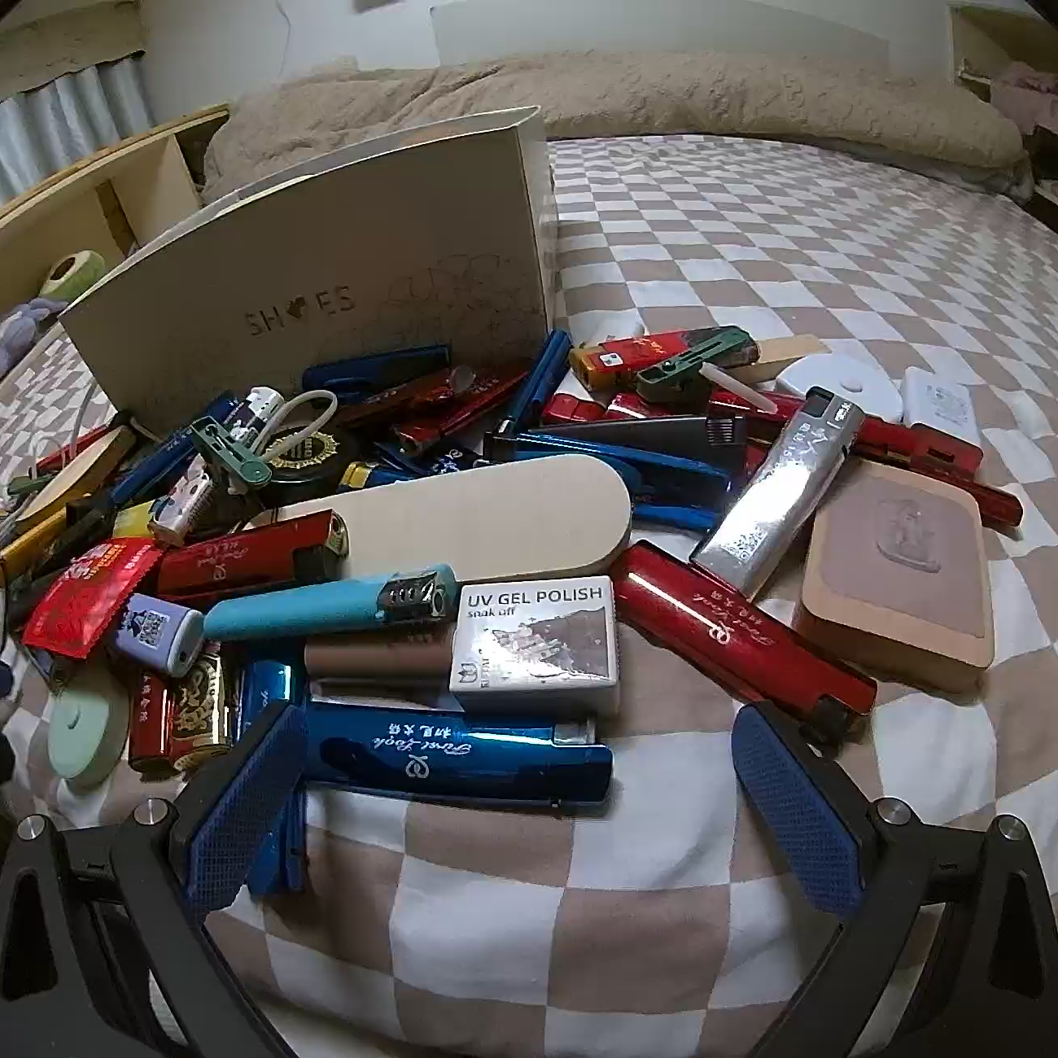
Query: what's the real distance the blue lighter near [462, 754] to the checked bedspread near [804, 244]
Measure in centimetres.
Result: 43.0 centimetres
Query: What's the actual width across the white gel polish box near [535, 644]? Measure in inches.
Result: 1.5 inches
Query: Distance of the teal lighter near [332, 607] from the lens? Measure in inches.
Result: 4.9 inches
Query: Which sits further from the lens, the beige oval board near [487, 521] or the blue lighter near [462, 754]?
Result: the beige oval board
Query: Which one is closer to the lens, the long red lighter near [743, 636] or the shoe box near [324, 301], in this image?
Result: the long red lighter
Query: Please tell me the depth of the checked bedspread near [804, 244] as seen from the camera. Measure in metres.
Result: 0.301 metres
